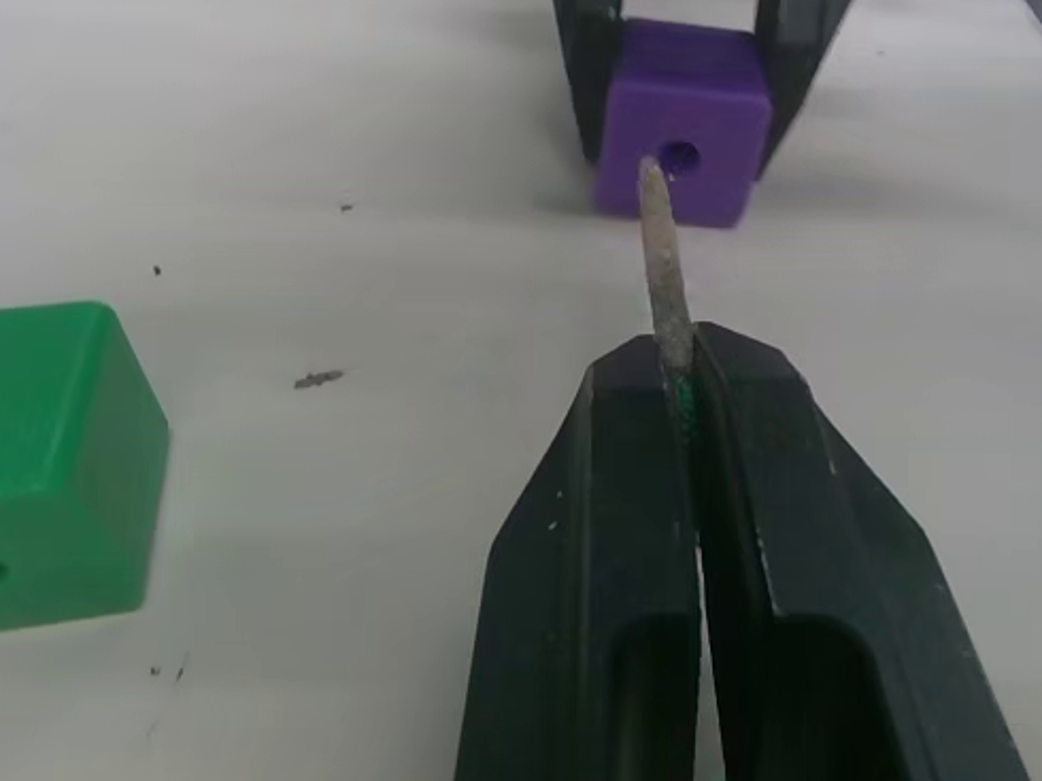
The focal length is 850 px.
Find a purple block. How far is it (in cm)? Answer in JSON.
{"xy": [690, 103], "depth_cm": 14.9}
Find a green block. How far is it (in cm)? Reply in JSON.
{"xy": [41, 416], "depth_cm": 9.3}
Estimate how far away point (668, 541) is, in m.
0.064
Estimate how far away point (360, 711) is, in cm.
9.9
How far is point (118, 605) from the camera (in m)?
0.104
